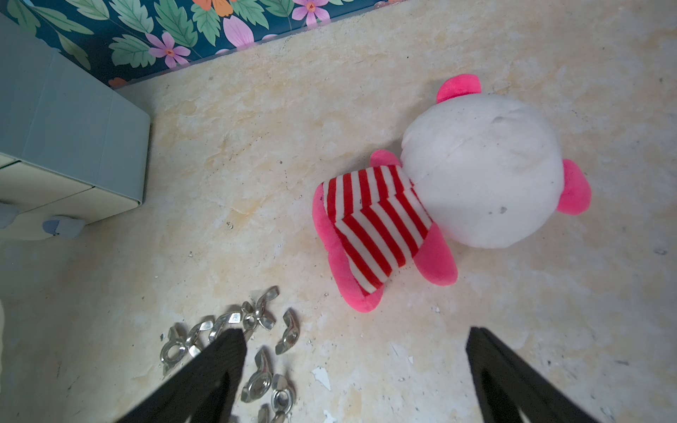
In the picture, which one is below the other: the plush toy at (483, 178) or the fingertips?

The fingertips

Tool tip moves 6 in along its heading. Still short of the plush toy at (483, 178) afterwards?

No

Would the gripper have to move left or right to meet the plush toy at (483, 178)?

right

